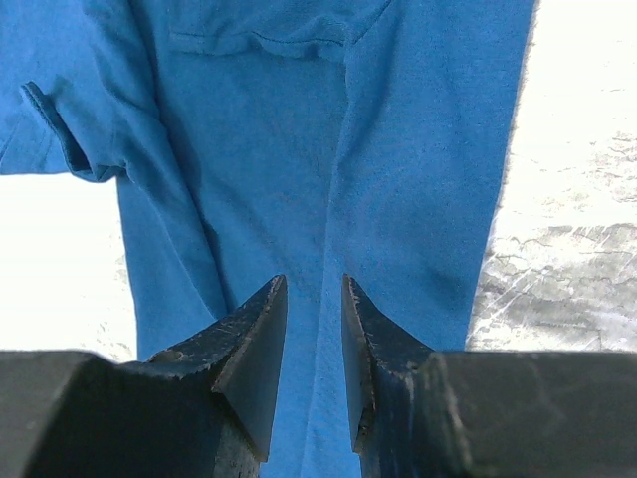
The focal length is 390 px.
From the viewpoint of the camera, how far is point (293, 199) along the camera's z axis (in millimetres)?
208

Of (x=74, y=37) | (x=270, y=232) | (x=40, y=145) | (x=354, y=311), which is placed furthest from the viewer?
(x=40, y=145)

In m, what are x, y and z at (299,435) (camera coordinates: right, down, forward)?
(-0.017, 0.124, 0.243)

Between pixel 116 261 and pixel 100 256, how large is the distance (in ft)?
0.069

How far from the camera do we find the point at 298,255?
0.214 meters

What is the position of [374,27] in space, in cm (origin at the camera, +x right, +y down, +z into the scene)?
(2.1, -9.1, 16.9)

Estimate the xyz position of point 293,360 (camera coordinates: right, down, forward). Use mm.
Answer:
(-20, 74, 233)

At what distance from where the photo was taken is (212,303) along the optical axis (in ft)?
0.780

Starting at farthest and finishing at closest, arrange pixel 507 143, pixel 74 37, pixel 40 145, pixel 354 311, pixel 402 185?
pixel 40 145
pixel 74 37
pixel 402 185
pixel 507 143
pixel 354 311

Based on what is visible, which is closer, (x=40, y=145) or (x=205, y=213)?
(x=205, y=213)

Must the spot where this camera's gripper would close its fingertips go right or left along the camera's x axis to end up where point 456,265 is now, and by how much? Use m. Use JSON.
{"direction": "right", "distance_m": 0.063}

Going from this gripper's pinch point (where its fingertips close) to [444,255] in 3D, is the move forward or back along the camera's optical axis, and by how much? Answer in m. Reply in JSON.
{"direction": "forward", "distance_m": 0.027}

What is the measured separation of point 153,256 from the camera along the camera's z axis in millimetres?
265

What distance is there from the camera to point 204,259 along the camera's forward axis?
23.4 cm

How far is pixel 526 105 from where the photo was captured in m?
0.151

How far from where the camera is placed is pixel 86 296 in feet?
1.080

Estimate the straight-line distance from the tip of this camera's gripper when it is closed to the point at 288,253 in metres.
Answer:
0.069

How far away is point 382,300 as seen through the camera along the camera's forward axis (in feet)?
0.636

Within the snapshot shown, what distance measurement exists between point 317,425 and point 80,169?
21.6cm

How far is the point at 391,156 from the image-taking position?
0.581 feet

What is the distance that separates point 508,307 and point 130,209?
0.234 m

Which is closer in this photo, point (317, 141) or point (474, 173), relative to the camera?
point (474, 173)

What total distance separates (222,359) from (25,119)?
0.314 metres

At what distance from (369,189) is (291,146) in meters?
0.048

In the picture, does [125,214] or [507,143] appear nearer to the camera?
[507,143]

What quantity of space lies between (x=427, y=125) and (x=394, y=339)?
11.1 cm

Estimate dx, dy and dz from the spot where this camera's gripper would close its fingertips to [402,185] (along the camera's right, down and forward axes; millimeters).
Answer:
(40, -42, 28)
